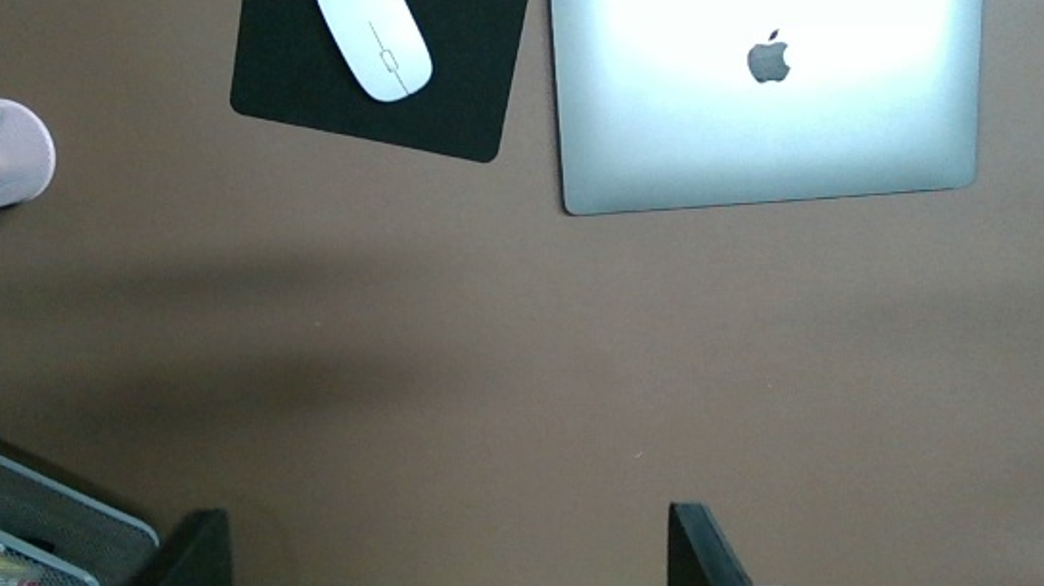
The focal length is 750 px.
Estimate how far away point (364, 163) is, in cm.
56.3
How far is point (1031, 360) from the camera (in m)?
0.571
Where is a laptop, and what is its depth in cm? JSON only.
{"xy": [759, 50], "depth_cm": 52.9}
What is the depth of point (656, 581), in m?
0.619
